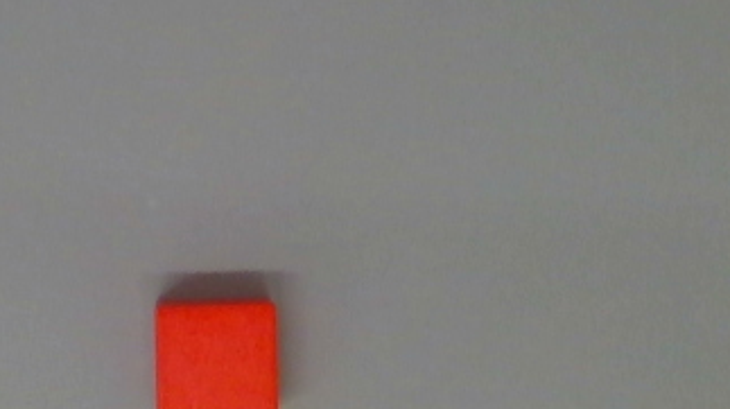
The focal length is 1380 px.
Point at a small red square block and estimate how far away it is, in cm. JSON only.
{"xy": [213, 346], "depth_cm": 50.4}
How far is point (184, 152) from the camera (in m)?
0.53
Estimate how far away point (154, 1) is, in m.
0.53
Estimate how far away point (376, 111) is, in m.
0.53
